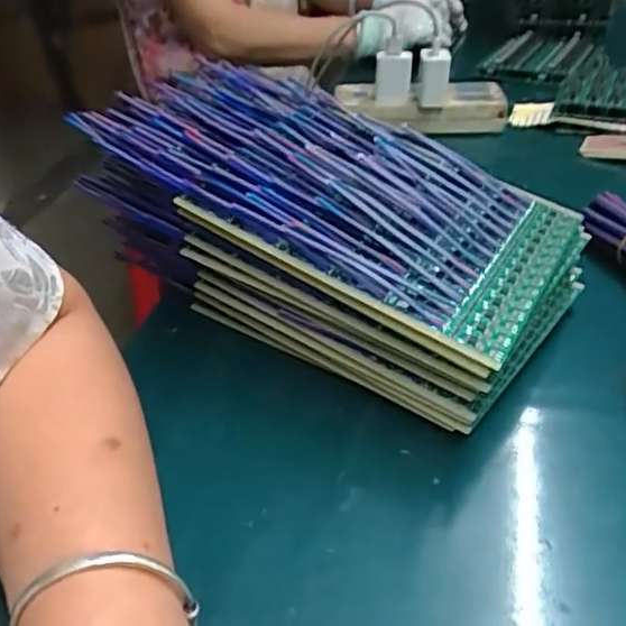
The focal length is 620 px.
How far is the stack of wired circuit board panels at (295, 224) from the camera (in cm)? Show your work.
Edges: (71, 115), (546, 340)
Actual size ≈ 34.3 cm
Apparent size = √((546 - 71)² + (340 - 115)²) = 526 px
Distance = focal length · actual size / apparent size = 620 · 34.3 / 526 = 40.4 cm
